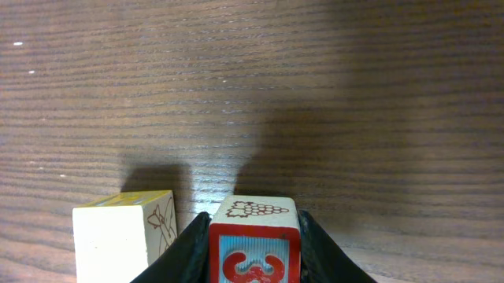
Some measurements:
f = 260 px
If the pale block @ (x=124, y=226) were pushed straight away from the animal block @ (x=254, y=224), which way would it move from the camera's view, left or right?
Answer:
left
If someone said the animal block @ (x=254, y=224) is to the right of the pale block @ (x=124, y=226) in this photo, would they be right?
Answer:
yes
